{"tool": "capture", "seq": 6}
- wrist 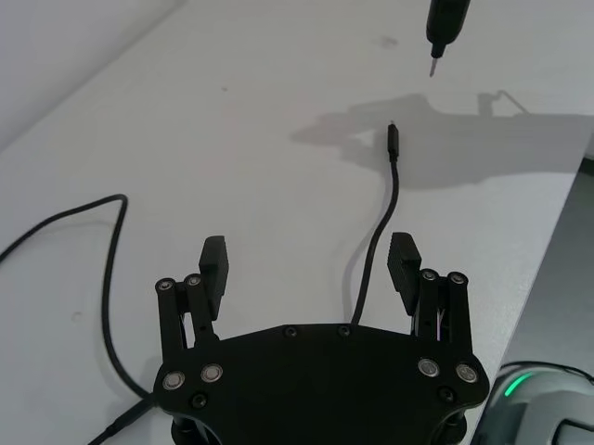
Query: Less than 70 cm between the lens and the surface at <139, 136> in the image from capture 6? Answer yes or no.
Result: Yes.
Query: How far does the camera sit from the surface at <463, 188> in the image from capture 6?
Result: Approx. 30.9 cm.
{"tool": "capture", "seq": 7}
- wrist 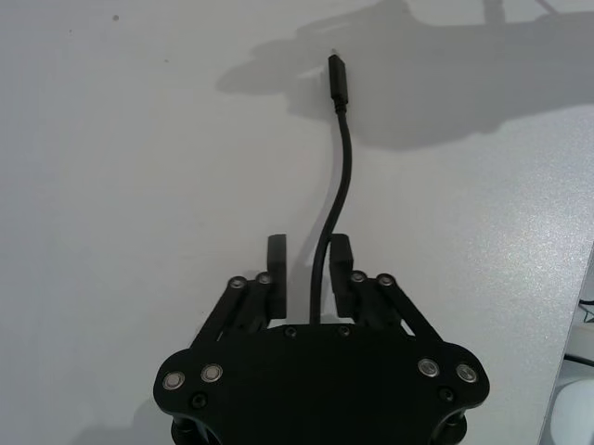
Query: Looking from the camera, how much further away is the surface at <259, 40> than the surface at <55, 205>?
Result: Approx. 5.9 cm.
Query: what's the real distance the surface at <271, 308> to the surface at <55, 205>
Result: Approx. 16.7 cm.
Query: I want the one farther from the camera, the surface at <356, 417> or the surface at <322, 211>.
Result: The surface at <322, 211>.
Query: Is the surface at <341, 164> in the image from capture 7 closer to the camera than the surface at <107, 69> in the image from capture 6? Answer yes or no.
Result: Yes.
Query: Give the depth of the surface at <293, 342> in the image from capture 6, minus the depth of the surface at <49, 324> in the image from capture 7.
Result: -8.7 cm.
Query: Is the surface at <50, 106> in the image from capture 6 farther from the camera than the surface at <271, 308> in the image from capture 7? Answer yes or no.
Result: Yes.
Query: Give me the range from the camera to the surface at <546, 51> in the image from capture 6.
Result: Approx. 41.5 cm.
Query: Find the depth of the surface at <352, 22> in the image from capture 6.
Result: Approx. 52.9 cm.
